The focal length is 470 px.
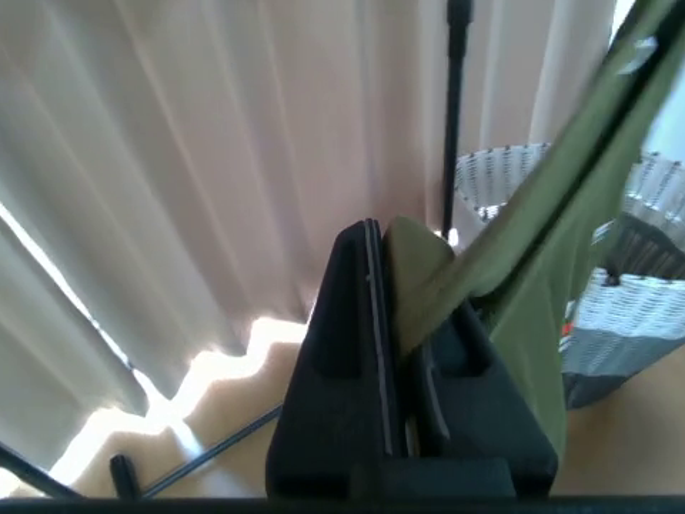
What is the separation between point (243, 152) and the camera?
81.4 cm

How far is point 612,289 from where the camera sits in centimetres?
68.1

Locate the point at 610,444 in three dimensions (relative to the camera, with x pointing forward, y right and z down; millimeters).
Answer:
(896, 524, 369)

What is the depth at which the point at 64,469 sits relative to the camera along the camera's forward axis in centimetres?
99.2

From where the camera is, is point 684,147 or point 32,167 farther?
point 684,147

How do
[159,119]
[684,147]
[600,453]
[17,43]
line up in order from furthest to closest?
[684,147]
[600,453]
[159,119]
[17,43]

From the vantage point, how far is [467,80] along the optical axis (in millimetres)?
1002

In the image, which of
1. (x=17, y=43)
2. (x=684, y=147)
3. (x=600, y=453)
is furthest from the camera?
(x=684, y=147)

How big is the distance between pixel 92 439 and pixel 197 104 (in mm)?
788

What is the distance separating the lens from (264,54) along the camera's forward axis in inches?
29.42

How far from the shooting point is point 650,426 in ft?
2.987

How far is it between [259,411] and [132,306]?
0.370 m

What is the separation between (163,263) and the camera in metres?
0.879

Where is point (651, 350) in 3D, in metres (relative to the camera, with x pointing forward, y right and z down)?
(0.760, 0.513, 0.156)

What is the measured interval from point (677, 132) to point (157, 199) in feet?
4.047

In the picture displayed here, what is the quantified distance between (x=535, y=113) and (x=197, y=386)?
1089 millimetres

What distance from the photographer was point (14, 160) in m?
0.649

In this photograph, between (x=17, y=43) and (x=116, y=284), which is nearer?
(x=17, y=43)

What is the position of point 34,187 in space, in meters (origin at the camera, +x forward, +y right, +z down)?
(0.683, -0.456, -0.103)

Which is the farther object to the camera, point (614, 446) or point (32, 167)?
point (614, 446)

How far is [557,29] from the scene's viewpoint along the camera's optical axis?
104.9cm

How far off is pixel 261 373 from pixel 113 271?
17.20 inches

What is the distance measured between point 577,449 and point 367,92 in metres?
0.806
